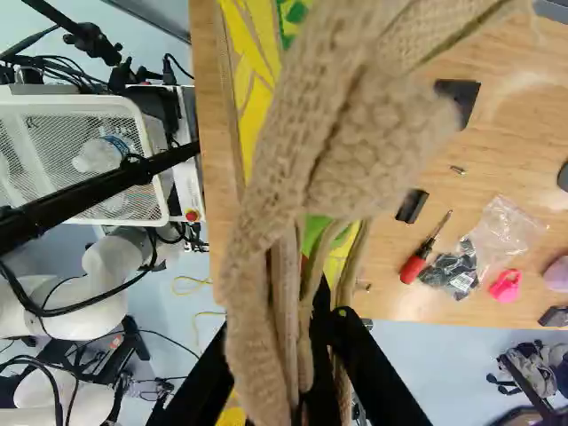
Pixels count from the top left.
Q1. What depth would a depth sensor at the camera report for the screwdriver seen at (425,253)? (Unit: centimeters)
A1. 41.5

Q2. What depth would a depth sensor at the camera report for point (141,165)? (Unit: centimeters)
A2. 27.0

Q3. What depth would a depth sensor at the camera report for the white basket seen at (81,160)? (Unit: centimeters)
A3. 34.1

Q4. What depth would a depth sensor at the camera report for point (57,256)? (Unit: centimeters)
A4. 134.8

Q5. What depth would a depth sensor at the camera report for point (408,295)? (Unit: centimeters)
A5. 49.1

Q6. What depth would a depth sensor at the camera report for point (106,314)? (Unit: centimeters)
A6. 40.1

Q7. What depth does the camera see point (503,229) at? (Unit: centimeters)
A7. 39.8

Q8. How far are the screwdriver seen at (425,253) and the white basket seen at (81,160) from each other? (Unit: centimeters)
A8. 63.2

